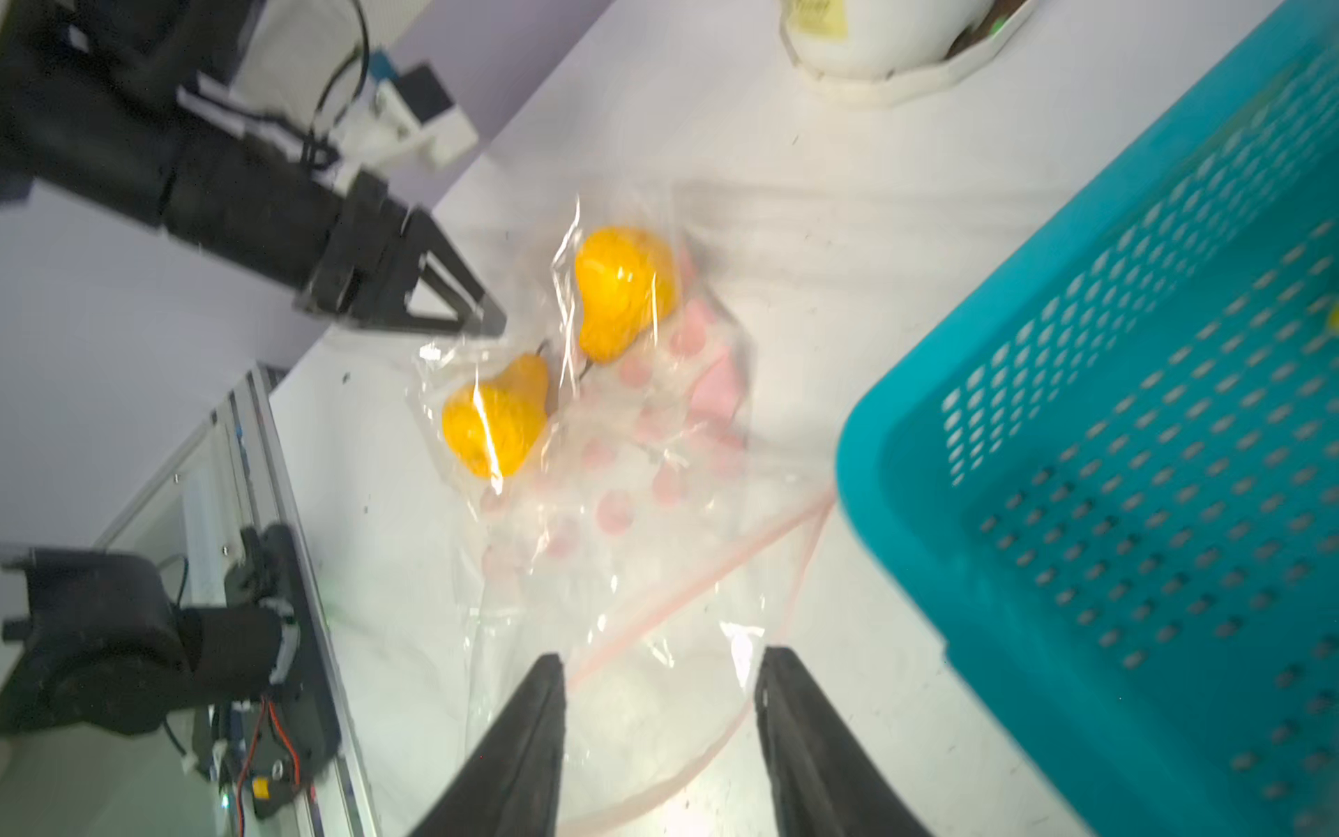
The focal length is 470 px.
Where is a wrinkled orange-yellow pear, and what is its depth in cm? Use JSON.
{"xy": [495, 416], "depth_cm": 30.2}
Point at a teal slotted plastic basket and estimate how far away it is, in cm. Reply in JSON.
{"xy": [1090, 457], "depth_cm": 20.9}
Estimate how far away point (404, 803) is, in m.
0.288
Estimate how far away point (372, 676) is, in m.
0.329
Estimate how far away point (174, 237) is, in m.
0.215
